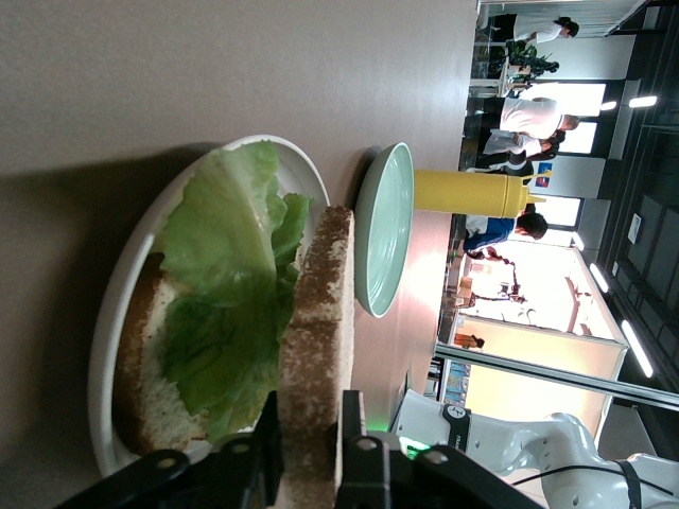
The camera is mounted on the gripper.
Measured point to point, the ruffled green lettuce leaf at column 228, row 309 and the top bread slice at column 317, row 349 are 3 inches apart.
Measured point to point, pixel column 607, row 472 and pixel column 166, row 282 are 35 inches apart.
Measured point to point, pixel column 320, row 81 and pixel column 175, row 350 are 9 inches apart.
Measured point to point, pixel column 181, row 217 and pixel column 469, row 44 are 50 inches apart.
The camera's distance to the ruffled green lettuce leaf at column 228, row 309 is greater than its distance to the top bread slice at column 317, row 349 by 2 inches.
